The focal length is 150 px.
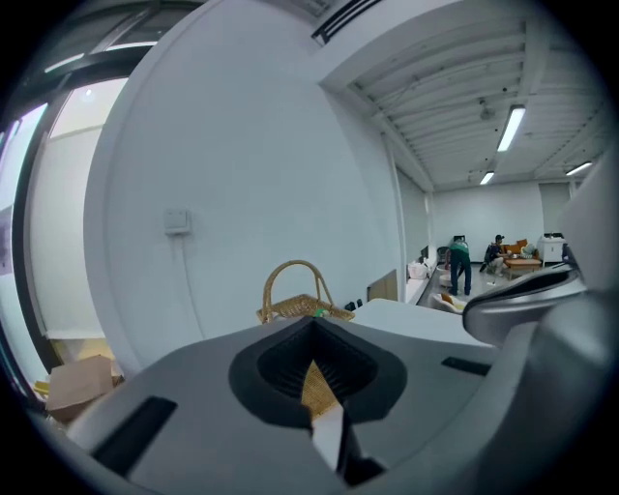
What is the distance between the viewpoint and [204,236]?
0.45 meters

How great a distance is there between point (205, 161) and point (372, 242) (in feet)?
3.86

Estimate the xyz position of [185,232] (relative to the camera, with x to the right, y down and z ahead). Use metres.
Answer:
(-0.421, -0.042, 0.395)

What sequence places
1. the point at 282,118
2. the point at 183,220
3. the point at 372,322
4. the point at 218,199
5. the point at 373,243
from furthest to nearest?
the point at 373,243 → the point at 282,118 → the point at 372,322 → the point at 218,199 → the point at 183,220

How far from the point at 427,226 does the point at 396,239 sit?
133.68 inches

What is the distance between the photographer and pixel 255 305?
54.8cm

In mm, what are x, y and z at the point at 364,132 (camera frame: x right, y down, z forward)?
(528, -1137, 1215)

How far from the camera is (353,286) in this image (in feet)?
3.11

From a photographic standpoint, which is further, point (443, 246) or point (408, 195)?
point (443, 246)

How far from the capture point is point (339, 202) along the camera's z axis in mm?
894

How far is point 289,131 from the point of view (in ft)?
2.20

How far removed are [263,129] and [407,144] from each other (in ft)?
8.80

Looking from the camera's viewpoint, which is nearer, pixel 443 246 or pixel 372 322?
pixel 372 322

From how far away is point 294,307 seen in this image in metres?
0.40

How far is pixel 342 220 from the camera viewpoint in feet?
2.96

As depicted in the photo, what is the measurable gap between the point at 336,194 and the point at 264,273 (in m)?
0.63

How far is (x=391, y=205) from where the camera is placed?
4.786 feet

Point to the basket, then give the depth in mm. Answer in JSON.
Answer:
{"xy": [294, 308], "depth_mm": 393}
